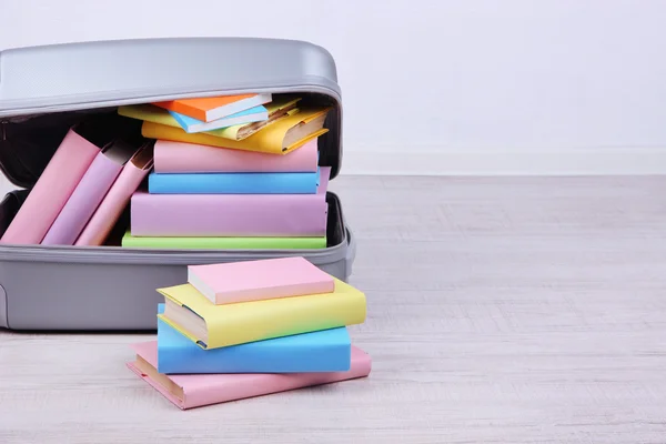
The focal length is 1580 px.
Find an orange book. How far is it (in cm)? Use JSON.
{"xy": [214, 106], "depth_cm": 172.1}
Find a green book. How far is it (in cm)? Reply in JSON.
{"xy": [225, 242], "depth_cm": 179.0}
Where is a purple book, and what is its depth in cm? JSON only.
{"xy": [232, 213], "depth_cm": 178.3}
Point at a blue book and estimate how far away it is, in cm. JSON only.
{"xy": [255, 353], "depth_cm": 161.9}
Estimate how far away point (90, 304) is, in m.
1.778
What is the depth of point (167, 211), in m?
1.776
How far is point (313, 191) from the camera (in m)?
1.788
